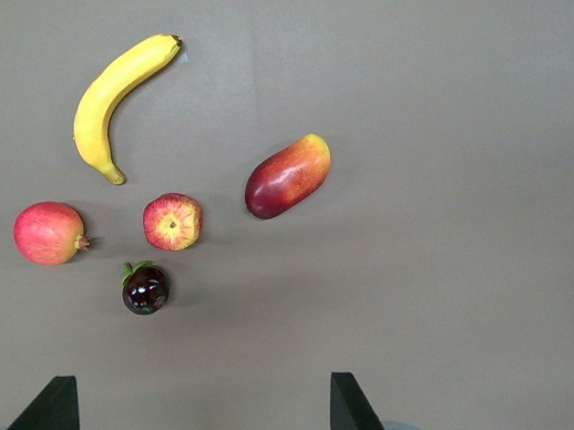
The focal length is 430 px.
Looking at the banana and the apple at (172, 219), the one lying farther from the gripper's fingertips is the banana.
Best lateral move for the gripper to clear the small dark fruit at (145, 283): right.
